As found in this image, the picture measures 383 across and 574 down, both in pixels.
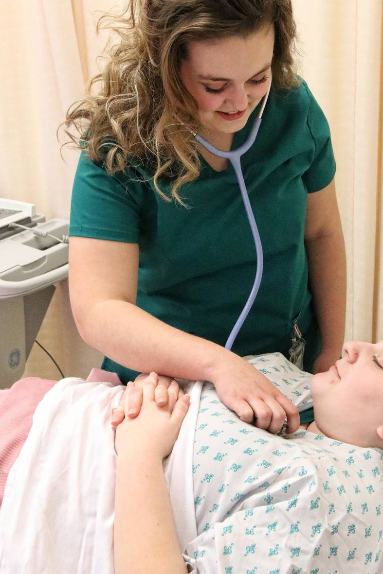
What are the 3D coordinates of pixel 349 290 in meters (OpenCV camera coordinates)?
(0.49, 0.01, 2.34)

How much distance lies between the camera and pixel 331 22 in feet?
7.18

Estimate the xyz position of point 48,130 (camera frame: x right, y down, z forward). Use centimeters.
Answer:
(-44, -49, 235)

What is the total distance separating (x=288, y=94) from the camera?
1471mm

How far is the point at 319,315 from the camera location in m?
1.75

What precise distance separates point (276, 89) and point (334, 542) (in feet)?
2.79

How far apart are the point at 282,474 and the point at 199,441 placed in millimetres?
143

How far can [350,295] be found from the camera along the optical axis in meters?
2.34

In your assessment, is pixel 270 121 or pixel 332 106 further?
pixel 332 106

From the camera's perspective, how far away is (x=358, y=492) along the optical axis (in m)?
1.09

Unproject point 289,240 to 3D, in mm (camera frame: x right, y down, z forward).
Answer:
(197, -94, 1511)

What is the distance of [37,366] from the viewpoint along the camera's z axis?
260cm

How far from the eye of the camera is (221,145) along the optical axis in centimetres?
141

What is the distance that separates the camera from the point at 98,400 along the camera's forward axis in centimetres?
128

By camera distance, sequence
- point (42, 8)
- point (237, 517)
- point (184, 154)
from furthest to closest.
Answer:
1. point (42, 8)
2. point (184, 154)
3. point (237, 517)

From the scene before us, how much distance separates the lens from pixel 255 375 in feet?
4.05

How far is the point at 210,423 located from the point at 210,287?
373 millimetres

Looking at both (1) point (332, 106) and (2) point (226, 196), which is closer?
(2) point (226, 196)

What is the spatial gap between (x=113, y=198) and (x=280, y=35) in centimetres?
42

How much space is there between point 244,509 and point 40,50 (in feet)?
5.55

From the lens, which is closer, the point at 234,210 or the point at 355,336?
the point at 234,210

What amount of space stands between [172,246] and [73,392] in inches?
12.9

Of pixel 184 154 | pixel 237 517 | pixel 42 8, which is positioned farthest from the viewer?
pixel 42 8
